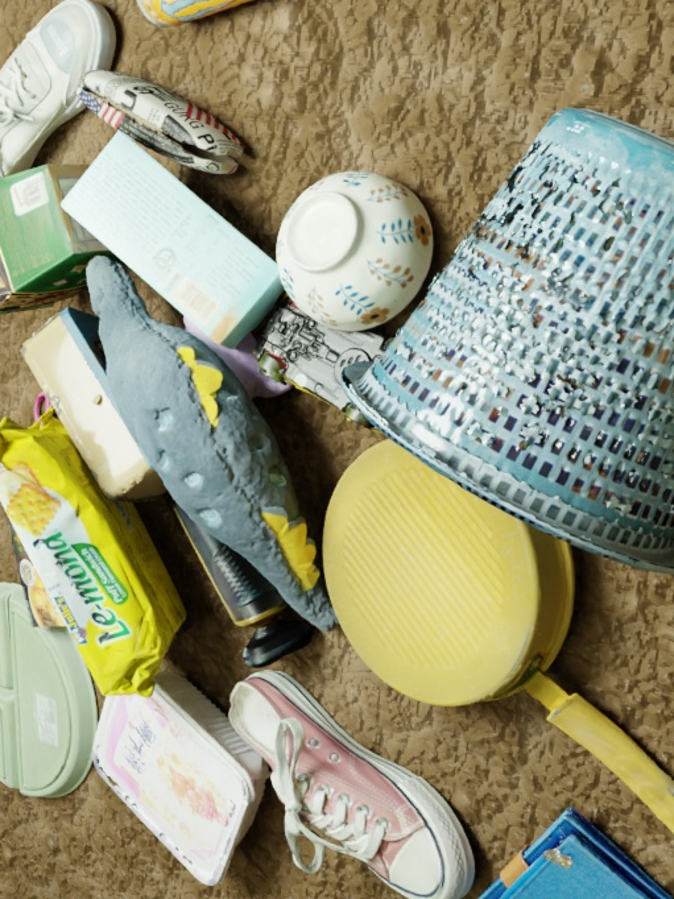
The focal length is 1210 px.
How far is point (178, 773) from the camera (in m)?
1.028
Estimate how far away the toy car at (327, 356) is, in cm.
88.2
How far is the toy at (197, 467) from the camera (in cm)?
92.6
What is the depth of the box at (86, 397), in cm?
102.7
